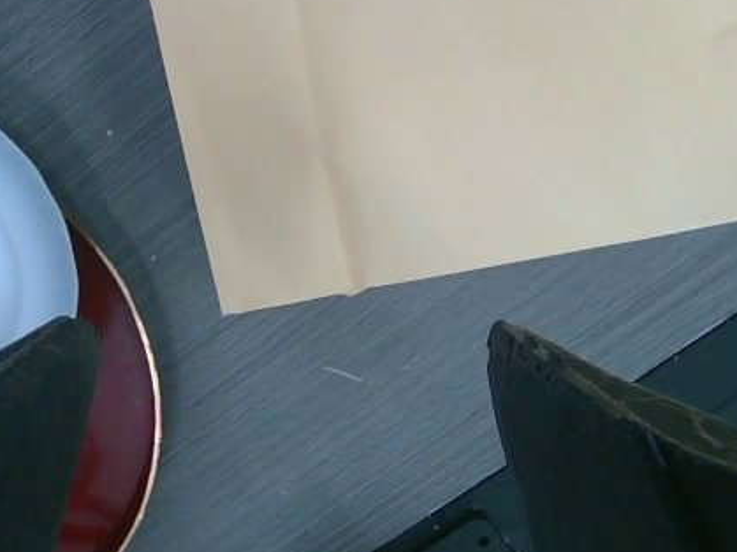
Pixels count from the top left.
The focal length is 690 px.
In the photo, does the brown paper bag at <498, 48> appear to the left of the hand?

No

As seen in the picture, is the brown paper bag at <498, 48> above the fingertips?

Yes.

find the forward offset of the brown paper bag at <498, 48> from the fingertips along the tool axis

Looking down the gripper's axis, the fingertips are behind the brown paper bag at <498, 48> by 14.3 centimeters.

